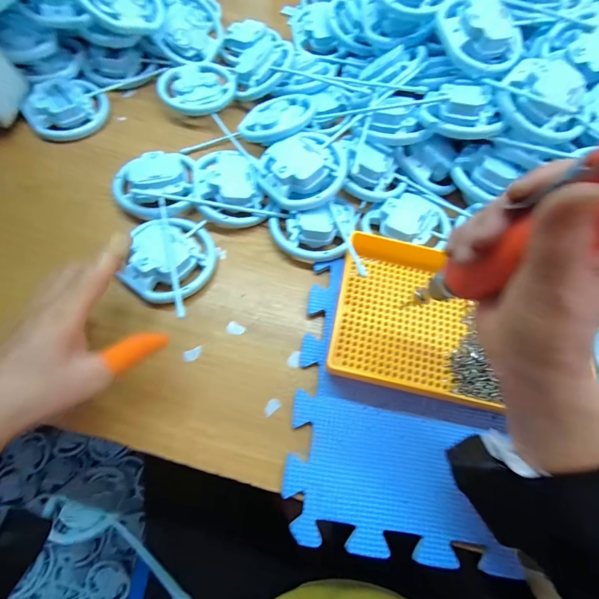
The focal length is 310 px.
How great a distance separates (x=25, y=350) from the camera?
0.624ft

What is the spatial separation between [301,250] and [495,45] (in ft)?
1.043

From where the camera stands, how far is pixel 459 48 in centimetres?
34.7

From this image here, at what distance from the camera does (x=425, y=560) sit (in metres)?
0.250

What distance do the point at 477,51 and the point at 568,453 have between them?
41.3 centimetres

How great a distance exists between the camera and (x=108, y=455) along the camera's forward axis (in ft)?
2.700

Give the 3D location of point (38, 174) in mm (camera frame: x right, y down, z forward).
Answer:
(-393, -188, 466)

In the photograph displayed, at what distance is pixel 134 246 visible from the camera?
318 mm

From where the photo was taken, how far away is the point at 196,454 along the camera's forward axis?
0.277 meters

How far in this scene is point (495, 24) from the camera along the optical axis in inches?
13.33

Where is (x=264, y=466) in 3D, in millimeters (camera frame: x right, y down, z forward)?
(-32, 149, 276)

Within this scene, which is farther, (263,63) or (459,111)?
(263,63)

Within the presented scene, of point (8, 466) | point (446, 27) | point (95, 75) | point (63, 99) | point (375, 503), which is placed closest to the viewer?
point (375, 503)

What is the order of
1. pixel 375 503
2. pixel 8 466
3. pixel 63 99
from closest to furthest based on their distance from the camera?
pixel 375 503 < pixel 63 99 < pixel 8 466

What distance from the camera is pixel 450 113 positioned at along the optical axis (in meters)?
0.358

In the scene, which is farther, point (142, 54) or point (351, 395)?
point (142, 54)

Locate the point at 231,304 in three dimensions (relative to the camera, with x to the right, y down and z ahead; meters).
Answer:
(-0.075, 0.005, 0.340)

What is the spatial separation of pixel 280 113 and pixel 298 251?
0.204m

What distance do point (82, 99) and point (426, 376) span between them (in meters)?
0.565

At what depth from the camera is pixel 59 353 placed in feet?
0.674

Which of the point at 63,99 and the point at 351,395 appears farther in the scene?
the point at 63,99

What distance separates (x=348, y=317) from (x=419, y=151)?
0.785ft

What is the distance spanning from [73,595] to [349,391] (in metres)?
0.979
